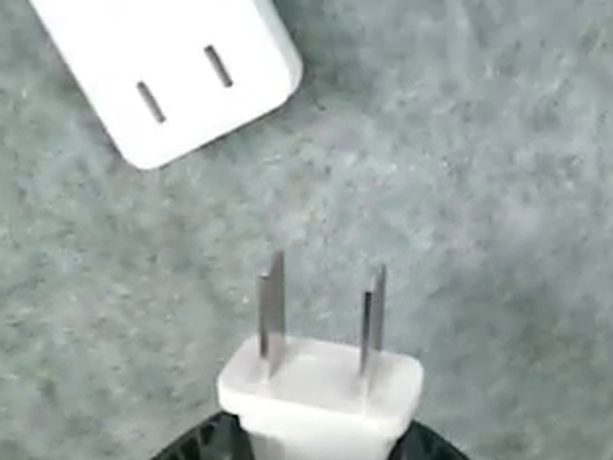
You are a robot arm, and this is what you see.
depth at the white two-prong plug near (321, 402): 4 inches
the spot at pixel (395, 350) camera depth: 7 inches
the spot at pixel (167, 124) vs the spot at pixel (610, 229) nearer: the spot at pixel (167, 124)
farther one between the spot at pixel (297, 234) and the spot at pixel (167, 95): the spot at pixel (297, 234)
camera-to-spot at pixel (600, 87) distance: 6 inches
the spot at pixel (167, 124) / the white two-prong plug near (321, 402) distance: 2 inches
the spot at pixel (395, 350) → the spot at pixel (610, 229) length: 2 inches
